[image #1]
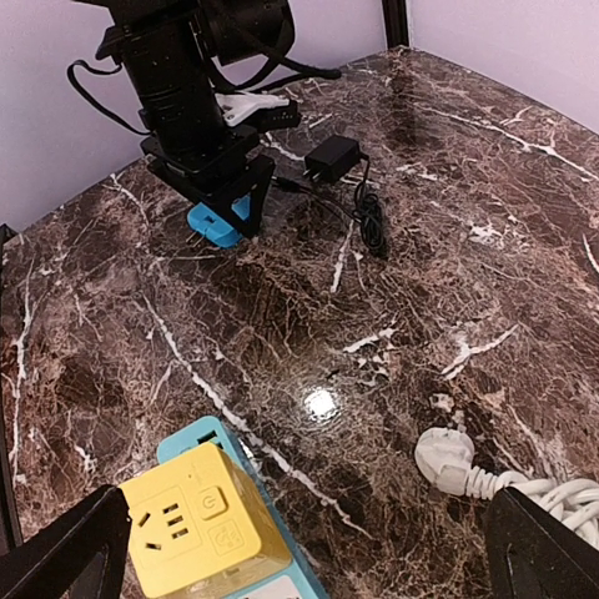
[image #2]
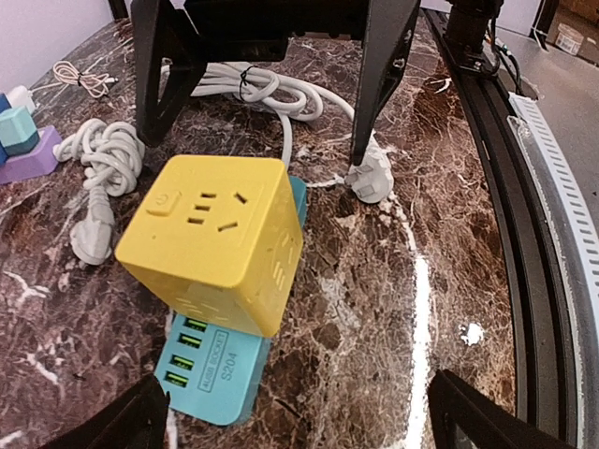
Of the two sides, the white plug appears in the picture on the left.
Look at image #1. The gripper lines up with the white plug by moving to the right.
